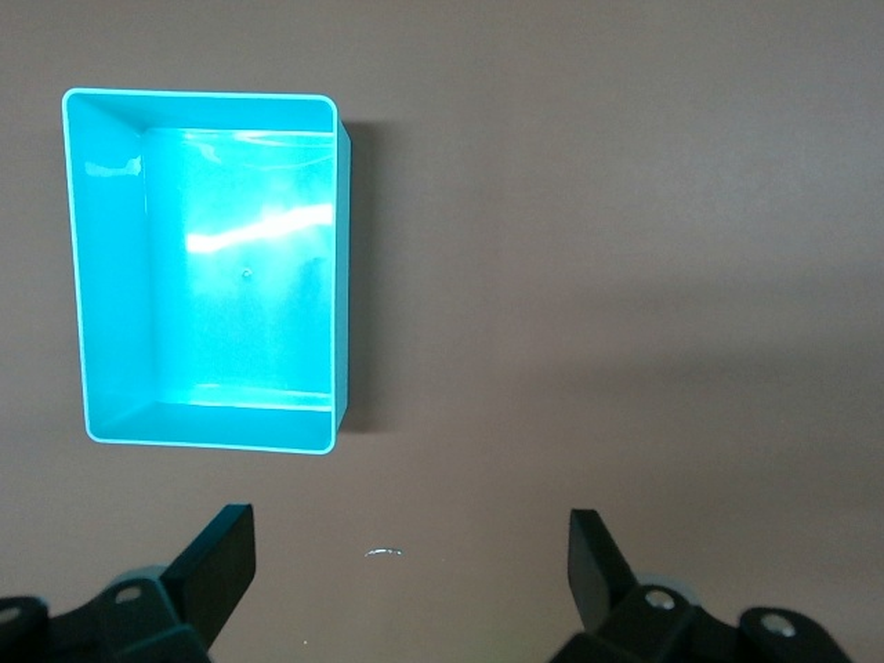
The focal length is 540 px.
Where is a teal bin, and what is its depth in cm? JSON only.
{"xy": [210, 196], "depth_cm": 56.8}
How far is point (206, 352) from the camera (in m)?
0.597
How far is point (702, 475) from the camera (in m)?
0.605
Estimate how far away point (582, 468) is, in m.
0.607
